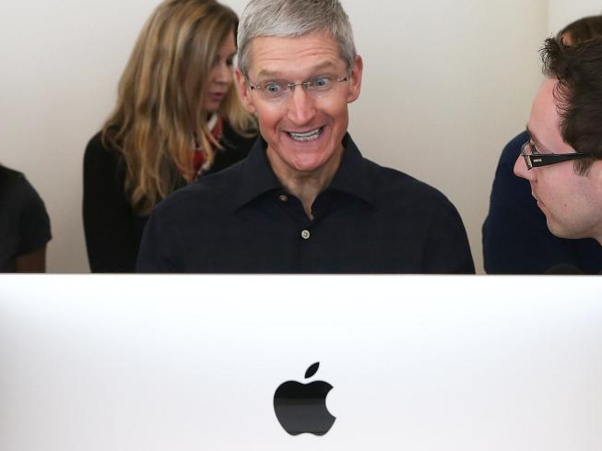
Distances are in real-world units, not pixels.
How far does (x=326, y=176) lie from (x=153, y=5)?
1.86 metres

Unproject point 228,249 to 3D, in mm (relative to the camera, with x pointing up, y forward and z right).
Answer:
(-48, 2024, -147)

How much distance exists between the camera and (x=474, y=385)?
1.10m

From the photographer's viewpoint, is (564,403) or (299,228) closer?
(564,403)

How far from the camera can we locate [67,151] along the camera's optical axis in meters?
3.71

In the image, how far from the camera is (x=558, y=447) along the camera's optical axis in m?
1.11

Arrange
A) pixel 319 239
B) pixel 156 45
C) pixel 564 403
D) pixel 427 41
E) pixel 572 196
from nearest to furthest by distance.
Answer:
1. pixel 564 403
2. pixel 572 196
3. pixel 319 239
4. pixel 156 45
5. pixel 427 41

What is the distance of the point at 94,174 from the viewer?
3.03 metres

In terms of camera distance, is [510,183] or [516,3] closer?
[510,183]

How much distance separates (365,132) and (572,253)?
1.52 m

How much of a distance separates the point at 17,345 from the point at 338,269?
95cm

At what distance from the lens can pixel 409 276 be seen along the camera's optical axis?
1111mm

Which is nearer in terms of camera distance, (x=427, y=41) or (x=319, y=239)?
(x=319, y=239)

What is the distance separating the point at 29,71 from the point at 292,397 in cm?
281

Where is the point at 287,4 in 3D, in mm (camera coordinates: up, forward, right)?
(415, 1899, -26)

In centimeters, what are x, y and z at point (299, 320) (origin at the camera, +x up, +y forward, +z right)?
(-10, 110, 0)

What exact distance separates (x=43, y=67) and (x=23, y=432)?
268 cm

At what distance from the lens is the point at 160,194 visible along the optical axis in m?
2.96

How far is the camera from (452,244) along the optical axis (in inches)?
80.3

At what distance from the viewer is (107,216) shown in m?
2.99

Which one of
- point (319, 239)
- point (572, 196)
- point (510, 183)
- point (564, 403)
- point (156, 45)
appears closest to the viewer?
point (564, 403)

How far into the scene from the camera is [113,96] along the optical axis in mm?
3695

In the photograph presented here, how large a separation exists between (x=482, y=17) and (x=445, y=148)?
523 mm
